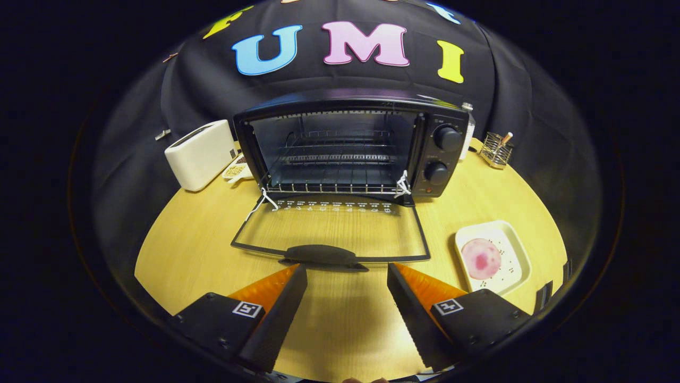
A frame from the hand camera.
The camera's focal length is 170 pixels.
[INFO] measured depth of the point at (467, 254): 210 millimeters.
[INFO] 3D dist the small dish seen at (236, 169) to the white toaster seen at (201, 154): 118 millimeters.
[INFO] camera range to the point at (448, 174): 251 millimeters.
